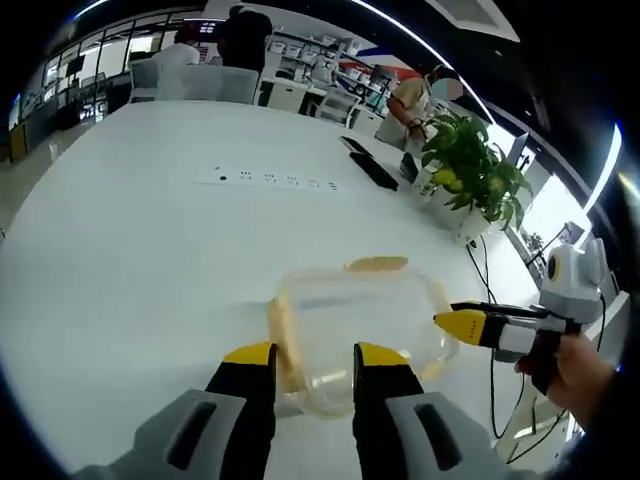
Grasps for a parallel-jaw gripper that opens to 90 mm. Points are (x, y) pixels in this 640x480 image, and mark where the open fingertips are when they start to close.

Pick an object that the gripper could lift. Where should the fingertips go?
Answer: [[270, 409], [313, 376]]

